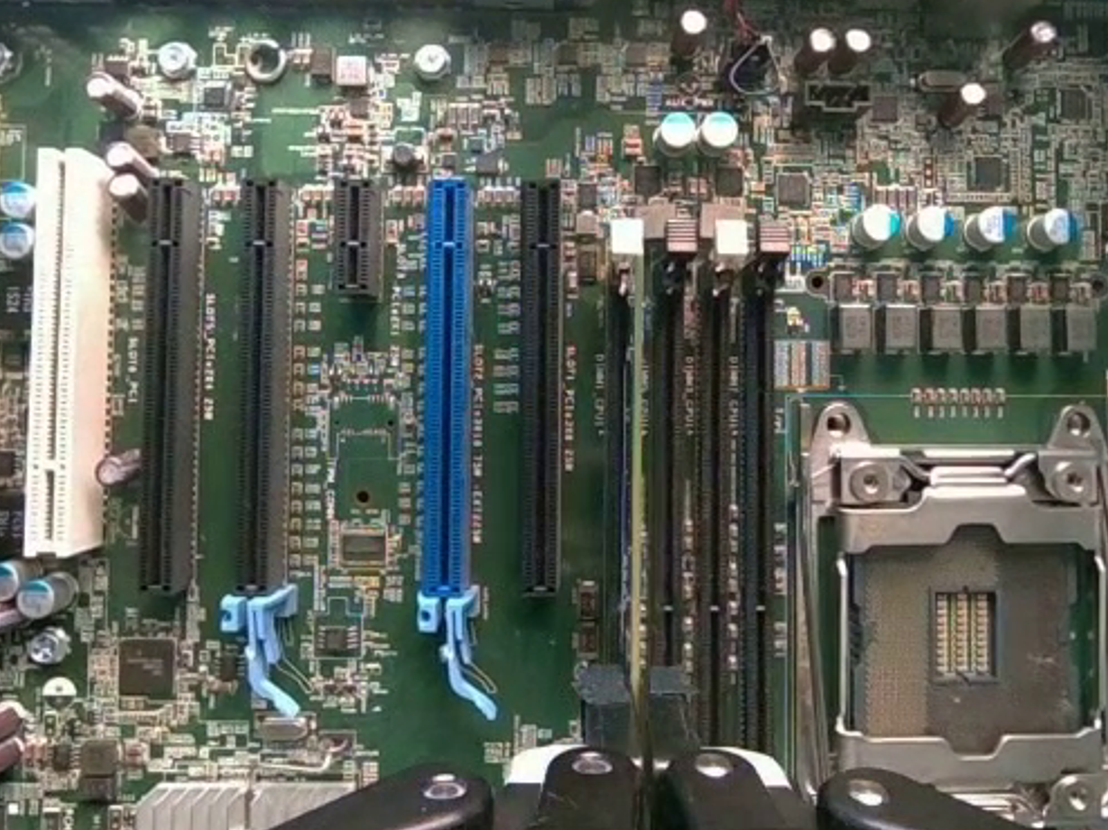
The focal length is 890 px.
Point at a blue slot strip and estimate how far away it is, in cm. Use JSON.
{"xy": [449, 398], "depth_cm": 19.3}
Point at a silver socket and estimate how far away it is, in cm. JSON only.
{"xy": [965, 624], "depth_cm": 19.8}
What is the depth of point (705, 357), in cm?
20.0
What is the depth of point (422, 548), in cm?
19.1
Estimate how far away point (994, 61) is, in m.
0.21
